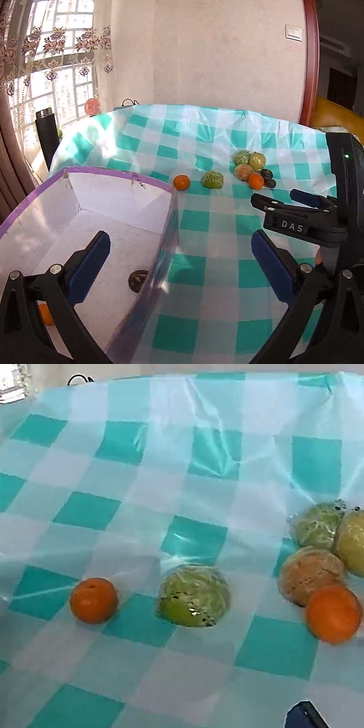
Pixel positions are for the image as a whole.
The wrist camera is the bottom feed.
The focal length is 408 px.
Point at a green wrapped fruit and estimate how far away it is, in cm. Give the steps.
Position in the image: (193, 596)
Edges: (159, 591), (229, 601)
Size in the image = √((229 - 159)² + (601 - 591)²) = 71 px
Real size ≈ 5.8 cm
Distance = focal length × real size / size in the image = 408 × 5.8 / 71 = 33.3 cm
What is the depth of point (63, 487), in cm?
42.6
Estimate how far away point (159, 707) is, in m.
0.267
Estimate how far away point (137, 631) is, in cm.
33.0
